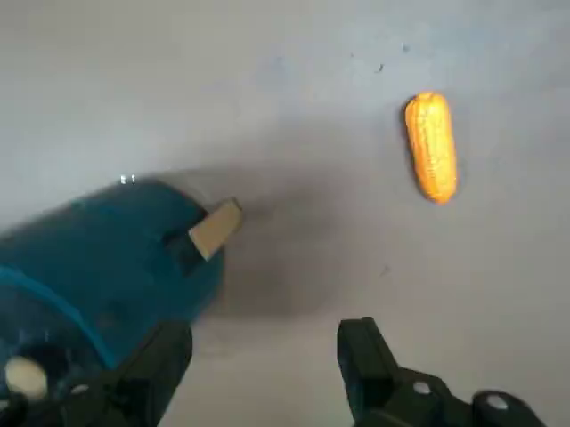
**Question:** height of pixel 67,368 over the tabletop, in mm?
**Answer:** About 257 millimetres.

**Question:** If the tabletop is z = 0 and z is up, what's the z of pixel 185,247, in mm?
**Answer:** About 117 millimetres.

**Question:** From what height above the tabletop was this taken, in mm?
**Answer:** About 449 millimetres.

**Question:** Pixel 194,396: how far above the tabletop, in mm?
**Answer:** About 0 millimetres.

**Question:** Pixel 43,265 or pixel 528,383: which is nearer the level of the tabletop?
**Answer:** Pixel 528,383.

